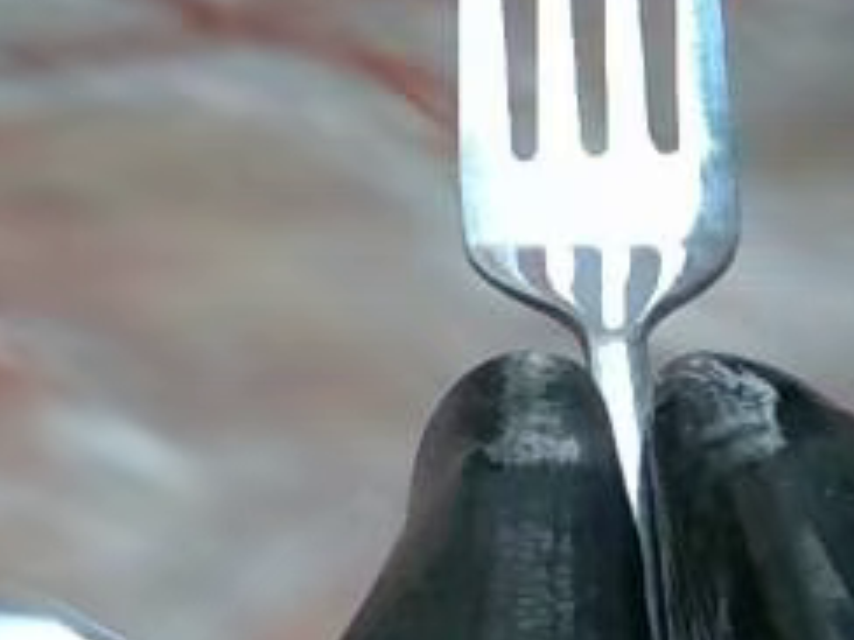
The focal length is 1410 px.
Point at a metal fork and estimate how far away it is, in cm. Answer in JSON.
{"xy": [603, 239], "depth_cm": 11.7}
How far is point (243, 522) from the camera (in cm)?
24.8
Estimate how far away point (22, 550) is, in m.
0.244
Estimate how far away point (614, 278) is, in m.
0.114
